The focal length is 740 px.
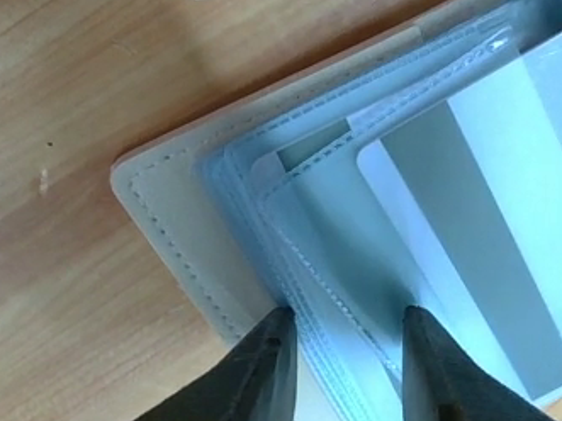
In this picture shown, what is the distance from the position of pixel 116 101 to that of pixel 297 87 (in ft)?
0.098

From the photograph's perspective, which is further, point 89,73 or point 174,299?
point 174,299

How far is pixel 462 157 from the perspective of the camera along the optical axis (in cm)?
13.2

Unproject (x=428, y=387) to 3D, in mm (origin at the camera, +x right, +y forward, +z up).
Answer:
(20, 99, -24)

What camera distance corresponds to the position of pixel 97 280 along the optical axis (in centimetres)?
13.9

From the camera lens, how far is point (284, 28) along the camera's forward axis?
0.123 m

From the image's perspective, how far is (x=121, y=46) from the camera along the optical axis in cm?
11.9

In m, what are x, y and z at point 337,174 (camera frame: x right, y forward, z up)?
(0.010, 0.130, 0.006)

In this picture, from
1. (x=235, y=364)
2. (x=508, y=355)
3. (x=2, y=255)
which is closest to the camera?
(x=235, y=364)

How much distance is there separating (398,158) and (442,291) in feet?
0.107

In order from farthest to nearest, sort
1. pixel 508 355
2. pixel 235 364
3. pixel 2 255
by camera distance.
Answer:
pixel 508 355
pixel 2 255
pixel 235 364

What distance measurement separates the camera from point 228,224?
5.29 inches

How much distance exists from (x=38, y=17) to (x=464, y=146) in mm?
73

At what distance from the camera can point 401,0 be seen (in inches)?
4.91

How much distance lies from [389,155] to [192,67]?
0.121ft

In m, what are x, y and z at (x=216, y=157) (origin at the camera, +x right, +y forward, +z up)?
(-0.011, 0.128, 0.009)

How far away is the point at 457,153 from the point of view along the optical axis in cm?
13.1

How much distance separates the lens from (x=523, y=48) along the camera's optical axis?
4.94 inches

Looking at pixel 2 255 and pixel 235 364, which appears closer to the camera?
pixel 235 364

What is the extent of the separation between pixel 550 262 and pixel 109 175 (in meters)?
0.089

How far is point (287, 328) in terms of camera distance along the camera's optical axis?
5.17 inches

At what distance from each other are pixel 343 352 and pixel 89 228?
0.057 metres

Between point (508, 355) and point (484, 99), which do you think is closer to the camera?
point (484, 99)
